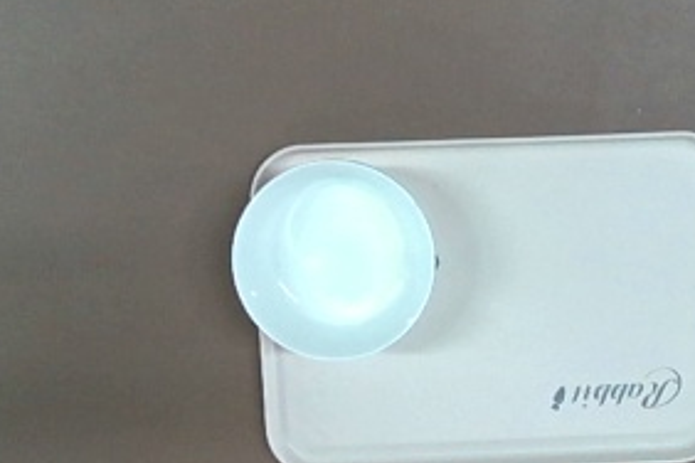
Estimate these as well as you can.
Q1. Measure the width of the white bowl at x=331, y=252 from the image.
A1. 119 mm

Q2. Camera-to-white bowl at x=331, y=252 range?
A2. 597 mm

